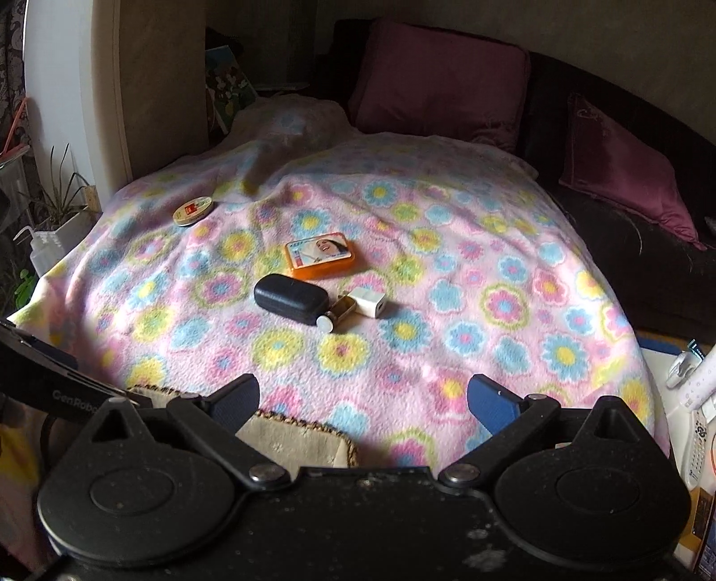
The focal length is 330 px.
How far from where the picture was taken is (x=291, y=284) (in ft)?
1.211

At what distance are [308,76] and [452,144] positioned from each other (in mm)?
755

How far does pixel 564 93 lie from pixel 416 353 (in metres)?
1.356

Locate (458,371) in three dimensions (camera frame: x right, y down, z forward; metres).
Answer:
(0.090, 0.075, 0.317)

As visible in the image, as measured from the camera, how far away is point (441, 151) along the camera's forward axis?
0.844 m

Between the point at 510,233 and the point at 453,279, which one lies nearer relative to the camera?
the point at 453,279

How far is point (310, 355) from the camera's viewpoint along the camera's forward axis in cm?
31.2

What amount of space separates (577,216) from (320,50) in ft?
4.137

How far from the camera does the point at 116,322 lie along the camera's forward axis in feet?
1.051

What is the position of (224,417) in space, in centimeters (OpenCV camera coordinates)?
(-4.6, 3.9, 9.6)

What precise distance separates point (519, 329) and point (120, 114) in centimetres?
79.9

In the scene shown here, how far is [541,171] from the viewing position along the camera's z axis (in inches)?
40.63

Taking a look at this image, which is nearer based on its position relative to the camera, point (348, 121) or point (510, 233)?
point (510, 233)

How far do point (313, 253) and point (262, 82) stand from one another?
1.128 m

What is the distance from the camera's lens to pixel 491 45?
0.960 meters

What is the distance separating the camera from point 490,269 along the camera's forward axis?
0.447 meters

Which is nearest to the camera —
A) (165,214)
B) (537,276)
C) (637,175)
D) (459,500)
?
(459,500)

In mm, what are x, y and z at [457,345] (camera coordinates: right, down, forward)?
(99, 55, 357)

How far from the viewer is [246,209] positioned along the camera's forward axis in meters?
0.479

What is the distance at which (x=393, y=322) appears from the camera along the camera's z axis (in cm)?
38.0

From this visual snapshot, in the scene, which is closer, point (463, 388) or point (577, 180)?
point (463, 388)

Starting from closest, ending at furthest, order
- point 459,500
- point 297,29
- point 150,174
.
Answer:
1. point 459,500
2. point 150,174
3. point 297,29

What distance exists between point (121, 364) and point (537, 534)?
38.2 cm
